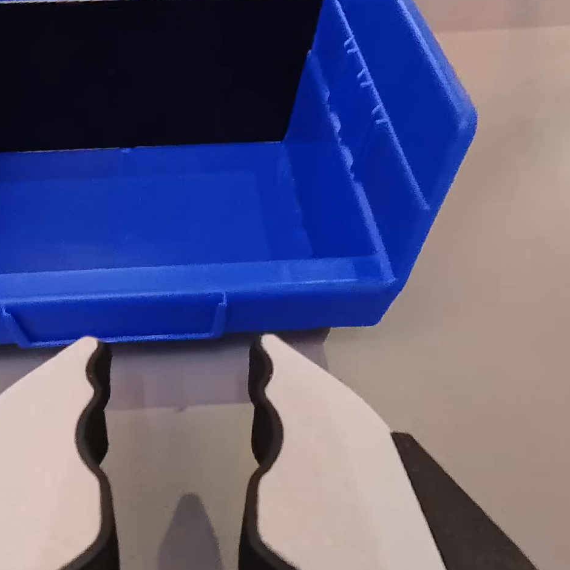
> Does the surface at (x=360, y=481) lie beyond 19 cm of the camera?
nope
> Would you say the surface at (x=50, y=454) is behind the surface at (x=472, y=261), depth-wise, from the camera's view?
nope
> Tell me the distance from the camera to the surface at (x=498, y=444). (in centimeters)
roughly 20.8 cm
